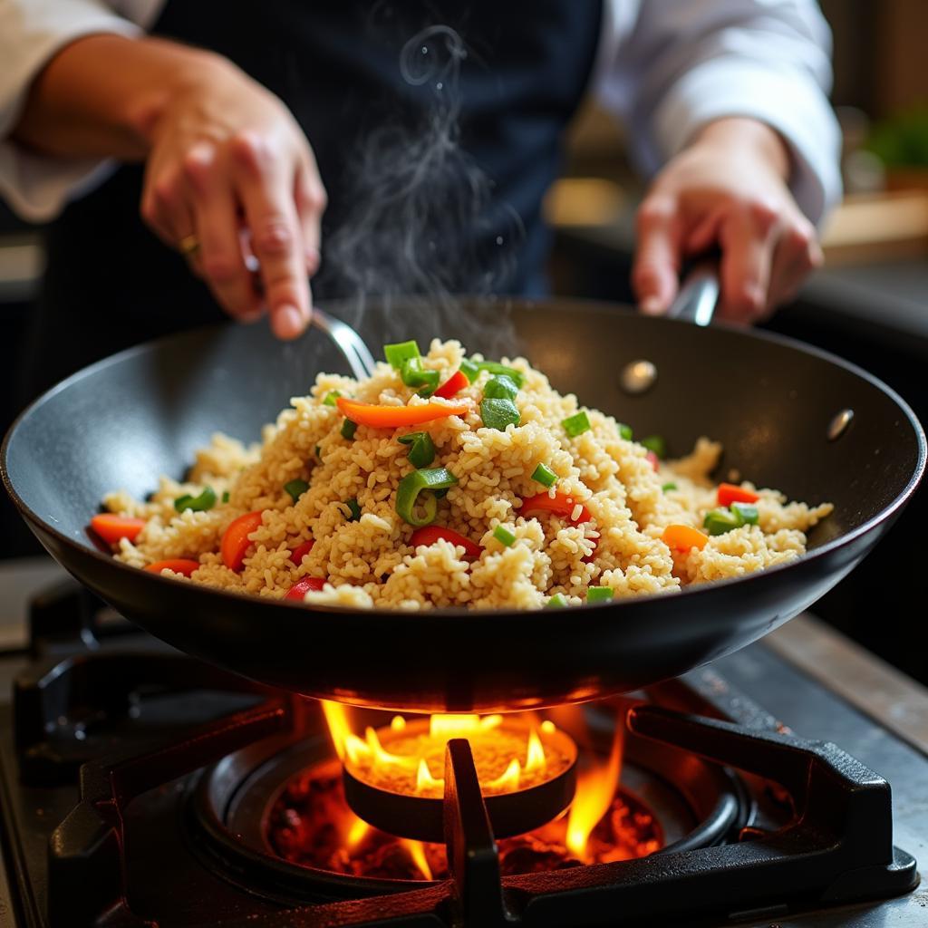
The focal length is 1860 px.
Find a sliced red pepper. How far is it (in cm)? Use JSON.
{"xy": [397, 413], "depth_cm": 72.9}
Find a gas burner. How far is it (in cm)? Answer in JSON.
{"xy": [351, 846], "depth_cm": 73.1}
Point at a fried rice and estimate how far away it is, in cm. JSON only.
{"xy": [466, 507], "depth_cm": 70.9}
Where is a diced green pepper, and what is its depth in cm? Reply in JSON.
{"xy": [417, 488], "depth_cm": 70.6}
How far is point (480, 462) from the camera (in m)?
0.711
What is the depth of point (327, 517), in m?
0.721
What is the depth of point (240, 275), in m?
0.853
